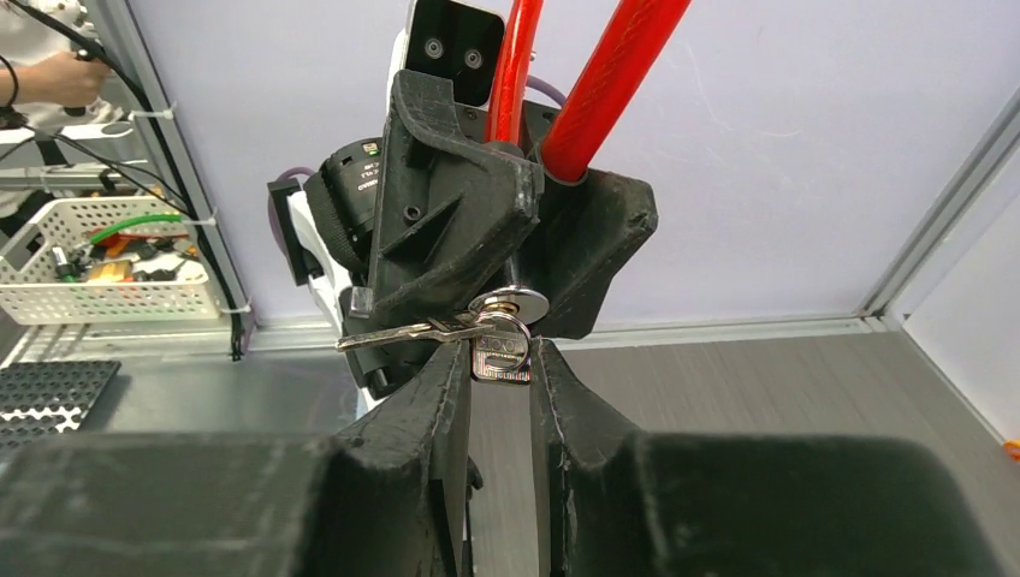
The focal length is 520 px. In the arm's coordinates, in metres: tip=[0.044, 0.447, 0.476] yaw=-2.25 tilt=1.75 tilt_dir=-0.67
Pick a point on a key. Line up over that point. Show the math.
Key: at (500, 357)
Spot straight below the gripper: (502, 348)
Offset right in the picture ≈ 0.000 m
Offset up in the picture ≈ -0.004 m
Picture right, in the arm's axes = (cos(yaw), sin(yaw)) = (cos(-2.25), sin(-2.25)) = (-0.628, -0.778)
Picture up, in the arm's axes = (-sin(yaw), cos(yaw)) = (0.778, -0.628)
Move = offset right × picture right + offset up × picture up = 0.000 × (-0.628, -0.778) + (-0.004) × (0.778, -0.628) = (-0.003, 0.003) m
Goal = tip + move = (0.044, 0.447) + (-0.003, 0.003) = (0.041, 0.450) m
Distance to move = √((-0.003)² + 0.003²) = 0.004 m
Lined up to begin with (within 0.02 m)? 0.004 < 0.02, so yes
